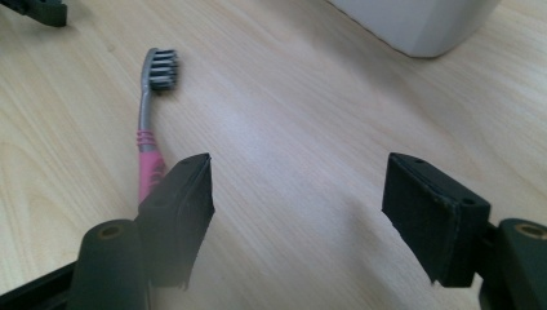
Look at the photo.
### Tell me the distance between the camera and the spot at (x=490, y=274). [cm] Answer in a sentence.
The distance from the camera to the spot at (x=490, y=274) is 6.5 cm.

### Please report the distance between the lens and the spot at (x=156, y=96). [cm] Answer in a sentence.
The distance between the lens and the spot at (x=156, y=96) is 16.5 cm.

### Between the spot at (x=456, y=74) and the spot at (x=328, y=189), how far is it, in cm? Answer in a sentence.
Taking depth into account, the spot at (x=328, y=189) and the spot at (x=456, y=74) are 9.9 cm apart.

### How long would a straight line from the spot at (x=156, y=96) to the spot at (x=494, y=234) be, in cm? Answer in a sentence.
The actual distance between the spot at (x=156, y=96) and the spot at (x=494, y=234) is close to 16.5 cm.

### Is the spot at (x=494, y=234) in front of the spot at (x=405, y=111), as seen from the camera? (yes/no)
yes

### closer one? the spot at (x=36, y=58) / the spot at (x=456, y=74)
Answer in a sentence.
Comparing how far the spot at (x=36, y=58) and the spot at (x=456, y=74) are from the camera, the nearer is the spot at (x=456, y=74).

### camera to the spot at (x=328, y=189) distance pls
[cm] Answer in a sentence.
The spot at (x=328, y=189) appears at a camera distance of 13.5 cm.

### Can you estimate how far the spot at (x=490, y=274) is from the spot at (x=36, y=58), in cm? Answer in a sentence.
The distance of the spot at (x=36, y=58) from the spot at (x=490, y=274) is about 25.5 cm.

